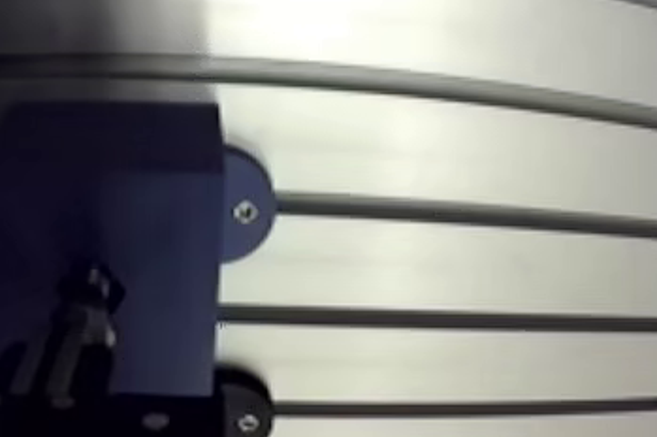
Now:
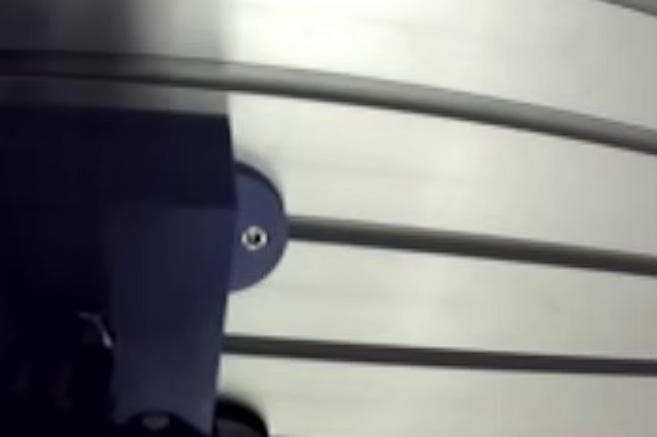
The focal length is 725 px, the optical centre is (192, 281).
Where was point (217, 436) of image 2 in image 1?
[221, 400]
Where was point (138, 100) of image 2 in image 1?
[136, 94]
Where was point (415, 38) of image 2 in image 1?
[381, 27]
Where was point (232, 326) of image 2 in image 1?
[226, 296]
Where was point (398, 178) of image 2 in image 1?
[374, 154]
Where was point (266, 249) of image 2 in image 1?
[256, 223]
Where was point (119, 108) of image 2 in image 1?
[120, 102]
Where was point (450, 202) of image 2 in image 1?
[424, 174]
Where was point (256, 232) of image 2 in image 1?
[247, 207]
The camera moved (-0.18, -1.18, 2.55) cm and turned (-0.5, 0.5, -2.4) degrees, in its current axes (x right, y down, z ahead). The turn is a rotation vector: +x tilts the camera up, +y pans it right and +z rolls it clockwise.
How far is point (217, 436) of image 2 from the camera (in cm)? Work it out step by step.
In image 1: (221, 400)
Lens distortion: small
Corrected for the turn = (221, 400) rotated by (0.5, -0.5, 2.4) degrees = (210, 394)
Disparity in y = 394 - 436 = -42 px
Pixels from centre = 394 - 281 = 113 px
Depth = (focal length * move down - pixels from centre * move ahead) / disparity = (725 * (-1.18) - 113 * 2.55) / (-42) = (-855.5 - 288.15) / (-42) = -1143.65 / (-42) = 27.2 cm
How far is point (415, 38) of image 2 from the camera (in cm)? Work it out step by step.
In image 1: (381, 27)
Lens distortion: too large to triangulate
Estimated depth: about 20.6 cm
